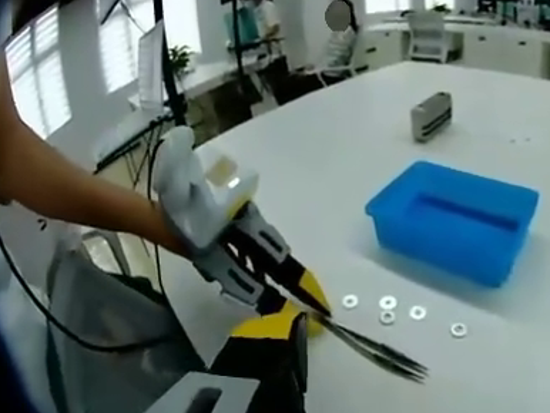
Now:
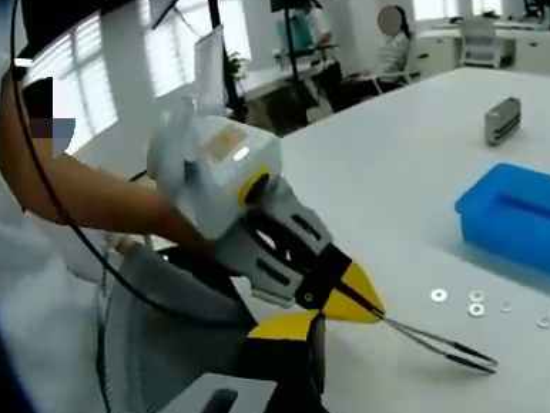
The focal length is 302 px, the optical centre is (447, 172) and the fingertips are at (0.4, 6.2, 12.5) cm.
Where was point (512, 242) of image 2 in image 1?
[424, 246]
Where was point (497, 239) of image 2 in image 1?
[413, 243]
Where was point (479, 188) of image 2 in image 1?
[394, 189]
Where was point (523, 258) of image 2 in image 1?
[438, 262]
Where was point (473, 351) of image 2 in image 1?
[403, 357]
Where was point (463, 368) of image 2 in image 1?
[394, 374]
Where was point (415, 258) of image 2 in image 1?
[329, 262]
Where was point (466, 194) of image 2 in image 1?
[378, 195]
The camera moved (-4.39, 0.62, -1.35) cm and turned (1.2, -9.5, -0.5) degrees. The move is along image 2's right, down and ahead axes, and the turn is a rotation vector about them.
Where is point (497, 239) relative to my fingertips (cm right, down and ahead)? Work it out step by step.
Match in image 1: (413, 243)
Lens distortion: too large to triangulate
Depth ≈ 32.7 cm
Right of the camera ≈ 5.7 cm
Down from the camera ≈ 7.6 cm
From the fingertips = (right, down, depth) - fingertips = (5.7, 7.6, 32.7) - (0.4, 6.2, 12.5) = (5.3, 1.4, 20.2) cm
Is that point where the fingertips would close? no
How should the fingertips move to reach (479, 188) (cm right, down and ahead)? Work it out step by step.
Match in image 1: (394, 189)
Lens distortion: small
Corrected for the turn = (394, 189) rotated by (-1.2, 9.5, 0.5) degrees = (444, 195)
Parallax in x = 444 - 479 = -35 px
Pixels from centre = 444 - 447 = -3 px
Depth = (focal length × move right - pixels from centre × move ahead) / parallax = (302 × (-4.39) - (-3) × (-1.35)) / (-35) = (-1325.78 - 4.05) / (-35) = -1329.83 / (-35) = 38.0 cm
Right of the camera = (x - centre x) × depth / focal length = (479 - 447) × 38.0 / 302 = 4.0 cm
Down from the camera = (y - centre y) × depth / focal length = (188 - 172) × 38.0 / 302 = 2.0 cm
From the fingertips = (right, down, depth) - fingertips = (4.0, 2.0, 38.0) - (0.4, 6.2, 12.5) = (3.6, -4.2, 25.5) cm
Is that point where the fingertips would close? no
